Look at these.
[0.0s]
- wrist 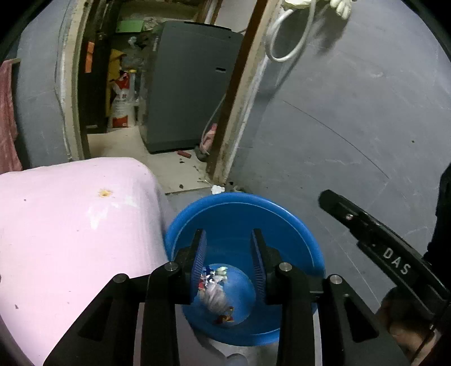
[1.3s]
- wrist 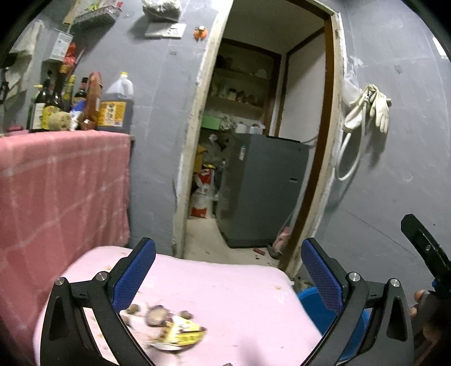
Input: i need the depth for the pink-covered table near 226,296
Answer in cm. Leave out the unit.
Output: 27.6
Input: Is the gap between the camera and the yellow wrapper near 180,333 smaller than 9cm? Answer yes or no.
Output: no
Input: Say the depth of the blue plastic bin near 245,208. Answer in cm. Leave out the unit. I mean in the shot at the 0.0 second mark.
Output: 34.7
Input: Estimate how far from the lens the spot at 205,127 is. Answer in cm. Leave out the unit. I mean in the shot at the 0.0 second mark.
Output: 110.8
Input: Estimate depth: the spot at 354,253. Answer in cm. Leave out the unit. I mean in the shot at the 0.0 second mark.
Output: 45.7
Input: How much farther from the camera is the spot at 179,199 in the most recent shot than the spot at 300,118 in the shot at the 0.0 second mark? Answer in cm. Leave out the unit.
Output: 11.9
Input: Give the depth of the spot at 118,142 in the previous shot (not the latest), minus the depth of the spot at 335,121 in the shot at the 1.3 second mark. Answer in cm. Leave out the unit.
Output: 34.5
